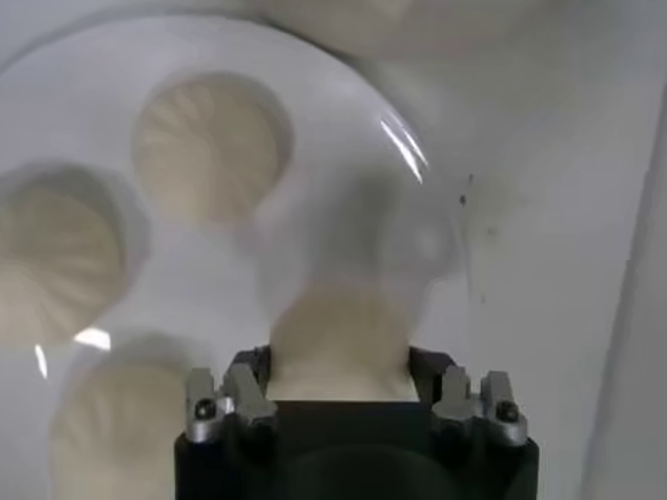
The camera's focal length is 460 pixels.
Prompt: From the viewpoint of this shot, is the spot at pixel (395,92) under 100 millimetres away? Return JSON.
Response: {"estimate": false}

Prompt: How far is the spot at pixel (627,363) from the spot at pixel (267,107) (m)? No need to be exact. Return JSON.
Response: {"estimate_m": 0.32}

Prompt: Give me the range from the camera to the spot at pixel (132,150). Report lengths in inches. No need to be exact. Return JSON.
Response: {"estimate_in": 10}

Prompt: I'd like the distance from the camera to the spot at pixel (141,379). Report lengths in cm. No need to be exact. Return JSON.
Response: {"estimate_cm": 25}

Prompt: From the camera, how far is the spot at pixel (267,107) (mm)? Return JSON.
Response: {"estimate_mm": 276}

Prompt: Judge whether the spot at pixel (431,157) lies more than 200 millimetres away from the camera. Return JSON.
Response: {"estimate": true}

